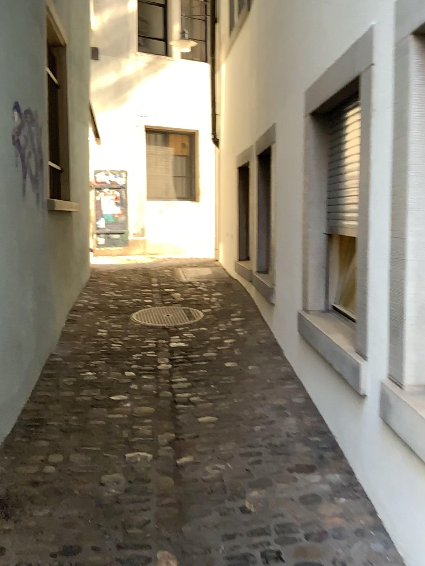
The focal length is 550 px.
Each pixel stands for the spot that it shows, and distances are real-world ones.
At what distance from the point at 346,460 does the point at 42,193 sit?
9.03ft

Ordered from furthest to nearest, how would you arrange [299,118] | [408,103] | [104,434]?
1. [299,118]
2. [104,434]
3. [408,103]

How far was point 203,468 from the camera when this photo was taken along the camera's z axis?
8.35 feet

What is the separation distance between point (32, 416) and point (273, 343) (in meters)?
1.99

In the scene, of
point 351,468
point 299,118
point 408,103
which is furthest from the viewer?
point 299,118

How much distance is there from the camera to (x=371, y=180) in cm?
209

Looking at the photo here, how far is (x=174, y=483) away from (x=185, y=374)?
1296 millimetres

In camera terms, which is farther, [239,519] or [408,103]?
[239,519]

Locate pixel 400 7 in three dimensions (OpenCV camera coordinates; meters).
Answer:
(0.61, -0.90, 1.79)

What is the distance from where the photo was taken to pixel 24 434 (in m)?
2.79

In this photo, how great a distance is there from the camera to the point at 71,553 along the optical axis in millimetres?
1969

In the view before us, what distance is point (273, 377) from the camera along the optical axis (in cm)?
361

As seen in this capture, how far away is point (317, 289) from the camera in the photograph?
333 cm

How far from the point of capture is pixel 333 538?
80.5 inches

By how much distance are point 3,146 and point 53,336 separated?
1899 mm

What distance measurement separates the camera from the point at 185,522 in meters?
2.17

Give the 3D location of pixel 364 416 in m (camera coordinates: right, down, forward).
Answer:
(0.58, 0.51, 2.17)

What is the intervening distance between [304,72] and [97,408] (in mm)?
2269

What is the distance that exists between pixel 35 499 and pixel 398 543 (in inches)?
54.9

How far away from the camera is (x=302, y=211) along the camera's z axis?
340 cm

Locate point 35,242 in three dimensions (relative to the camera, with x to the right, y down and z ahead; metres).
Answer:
(-1.20, -0.27, 3.70)

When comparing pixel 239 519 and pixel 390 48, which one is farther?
pixel 239 519
